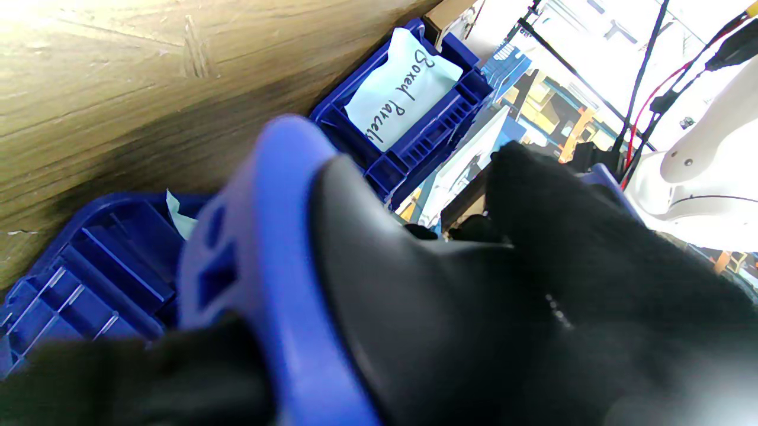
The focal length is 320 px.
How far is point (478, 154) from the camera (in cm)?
85.0
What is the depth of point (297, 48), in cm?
30.0
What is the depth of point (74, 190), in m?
0.228
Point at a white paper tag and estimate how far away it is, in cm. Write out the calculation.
Position in the image: (409, 83)
Edges: (367, 136), (428, 52)
Apparent size = √((428 - 367)² + (136 - 52)²) = 104 px
Real size ≈ 12.8 cm
Distance = focal length · real size / apparent size = 320 · 12.8 / 104 = 39.4 cm
